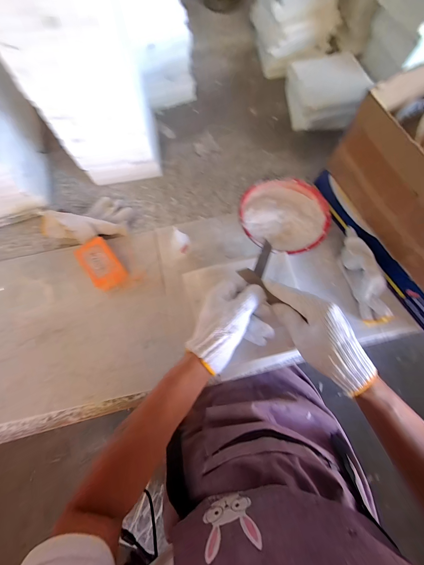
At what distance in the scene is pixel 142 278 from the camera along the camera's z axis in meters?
0.453

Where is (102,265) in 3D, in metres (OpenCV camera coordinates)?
(-0.207, -0.032, 0.438)

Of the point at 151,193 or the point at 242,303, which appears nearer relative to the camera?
the point at 242,303

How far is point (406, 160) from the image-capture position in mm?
300

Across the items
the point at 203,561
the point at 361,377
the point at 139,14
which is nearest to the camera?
the point at 203,561

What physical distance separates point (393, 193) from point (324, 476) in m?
0.405

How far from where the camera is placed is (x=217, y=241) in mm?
479

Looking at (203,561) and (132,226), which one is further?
(132,226)

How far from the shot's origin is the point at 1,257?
0.476 meters

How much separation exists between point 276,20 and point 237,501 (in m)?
0.916

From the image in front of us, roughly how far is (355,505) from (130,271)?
49.3cm

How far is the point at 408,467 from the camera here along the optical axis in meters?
0.259

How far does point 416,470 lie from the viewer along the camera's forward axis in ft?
0.831

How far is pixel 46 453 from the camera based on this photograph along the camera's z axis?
3.619ft

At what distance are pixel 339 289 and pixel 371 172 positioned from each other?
20.1 cm

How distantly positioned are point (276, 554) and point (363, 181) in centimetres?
46.5

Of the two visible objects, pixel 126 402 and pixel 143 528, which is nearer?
pixel 126 402

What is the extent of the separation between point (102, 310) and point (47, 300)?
0.103 meters

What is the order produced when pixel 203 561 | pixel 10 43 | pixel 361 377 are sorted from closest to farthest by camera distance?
1. pixel 203 561
2. pixel 361 377
3. pixel 10 43

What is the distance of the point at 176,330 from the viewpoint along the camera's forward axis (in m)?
0.424

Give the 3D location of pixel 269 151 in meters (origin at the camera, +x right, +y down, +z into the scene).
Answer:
(0.139, -0.317, 0.558)

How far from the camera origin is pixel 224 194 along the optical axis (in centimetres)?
52.3

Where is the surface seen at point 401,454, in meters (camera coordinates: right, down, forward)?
(0.212, 0.192, 0.258)
